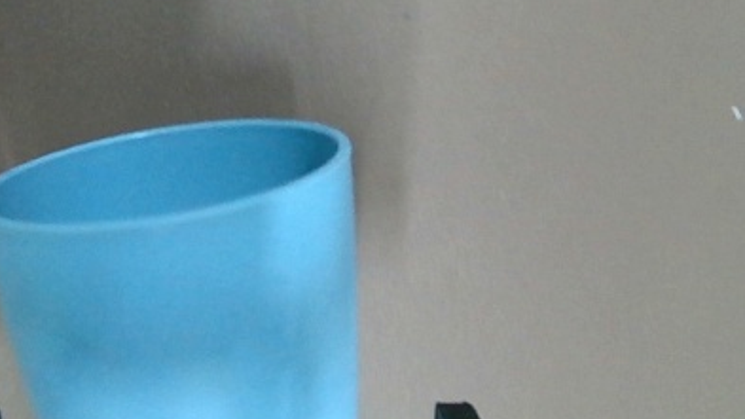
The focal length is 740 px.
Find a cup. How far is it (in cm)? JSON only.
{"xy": [171, 266], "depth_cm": 13.0}
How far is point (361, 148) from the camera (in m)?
0.196
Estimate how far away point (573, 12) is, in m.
0.199
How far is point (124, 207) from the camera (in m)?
0.182
